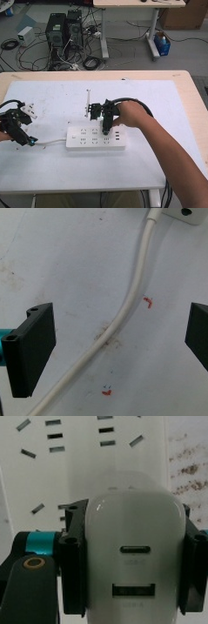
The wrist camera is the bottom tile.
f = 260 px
Of point (51, 475) and the white USB charger located at (134, 541), the one farther from the camera is point (51, 475).
Depth comparison of point (161, 473) and point (202, 489): the farther is point (202, 489).
The vector from point (202, 489) to point (113, 622) has a length of 11.1 cm.
The distance of point (89, 454) from point (51, 475) is about 2.2 cm.
Point (89, 454) has a depth from the camera of 12.6 cm.
